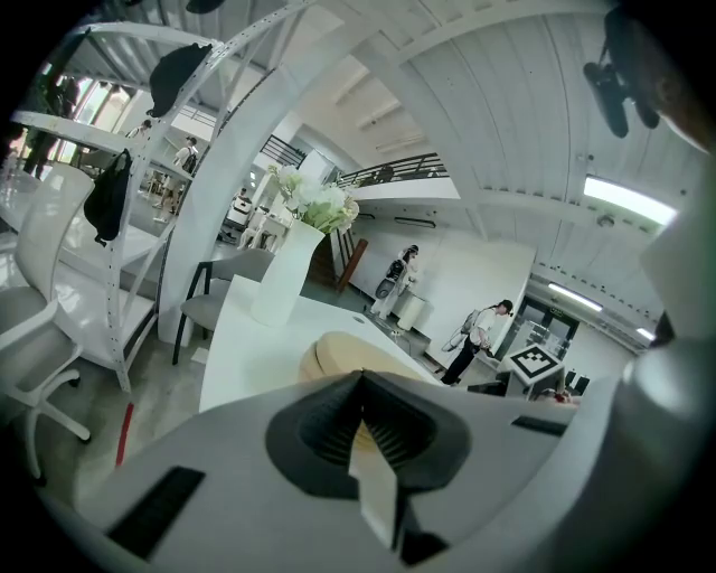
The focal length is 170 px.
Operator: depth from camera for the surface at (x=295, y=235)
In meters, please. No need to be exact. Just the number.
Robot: 0.3
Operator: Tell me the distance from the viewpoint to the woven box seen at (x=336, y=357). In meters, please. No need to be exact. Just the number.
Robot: 0.2
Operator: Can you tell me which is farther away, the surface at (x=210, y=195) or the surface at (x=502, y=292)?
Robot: surface at (x=502, y=292)
